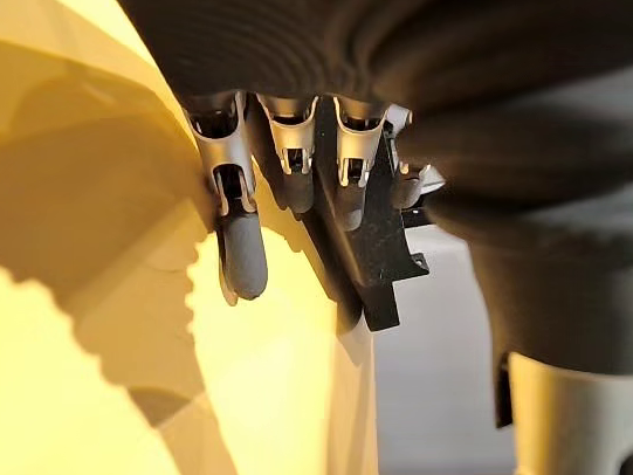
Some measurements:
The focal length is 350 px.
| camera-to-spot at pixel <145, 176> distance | 9.0 cm |
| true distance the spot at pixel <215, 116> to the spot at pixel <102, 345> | 6.4 cm |
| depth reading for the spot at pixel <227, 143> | 11.1 cm |
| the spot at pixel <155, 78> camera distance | 10.0 cm |
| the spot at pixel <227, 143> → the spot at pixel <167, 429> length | 7.9 cm |
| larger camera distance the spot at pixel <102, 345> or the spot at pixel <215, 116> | the spot at pixel <215, 116> |
